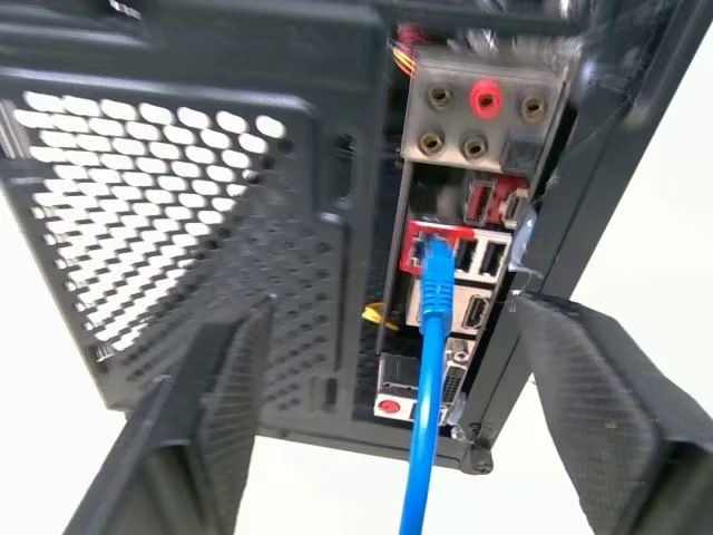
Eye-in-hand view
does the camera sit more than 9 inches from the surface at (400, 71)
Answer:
No.
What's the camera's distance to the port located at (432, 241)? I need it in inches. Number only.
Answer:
5.5
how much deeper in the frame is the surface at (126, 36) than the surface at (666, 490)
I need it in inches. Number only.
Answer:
1.9
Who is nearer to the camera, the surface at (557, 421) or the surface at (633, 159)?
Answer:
surface at (557, 421)
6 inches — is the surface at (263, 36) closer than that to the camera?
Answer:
Yes.
